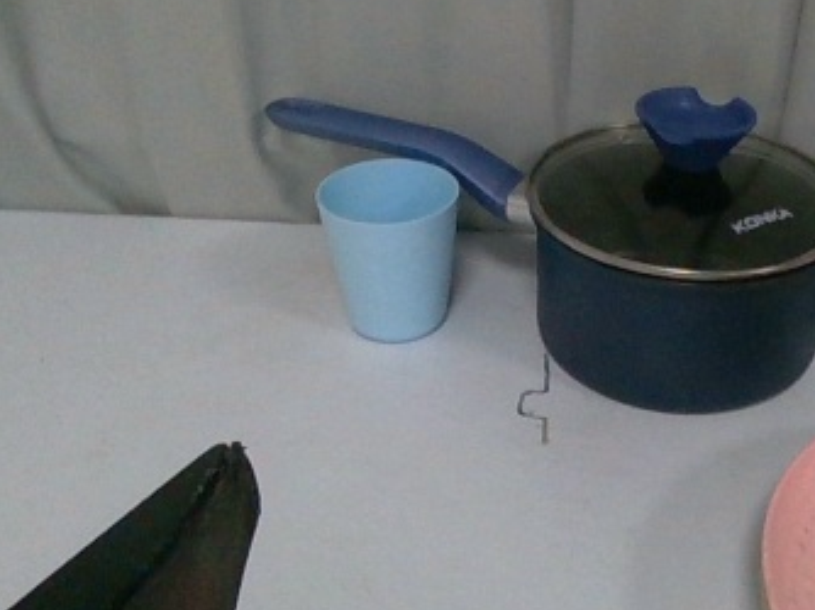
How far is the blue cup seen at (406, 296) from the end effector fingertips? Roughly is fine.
About 44 cm from the blue cup seen at (406, 296).
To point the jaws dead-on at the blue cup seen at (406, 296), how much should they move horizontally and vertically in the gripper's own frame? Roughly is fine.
To center the blue cup seen at (406, 296) on the tool axis, the gripper moves 8 cm to the left and 22 cm down.
